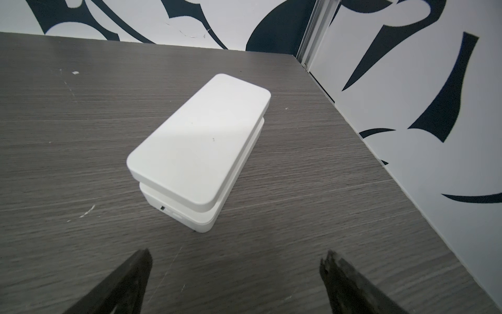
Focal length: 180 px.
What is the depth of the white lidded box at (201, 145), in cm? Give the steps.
Actual span ≈ 7.7 cm
Endpoints: (161, 124), (242, 166)
Span in pixels = √((242 − 161)² + (166 − 124)²) = 91 px
Distance = focal length × actual span / span in pixels = 180 × 7.7 / 91 = 15.2 cm
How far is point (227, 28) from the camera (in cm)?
37.8
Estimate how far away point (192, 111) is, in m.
0.160
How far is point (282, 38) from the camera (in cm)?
41.9
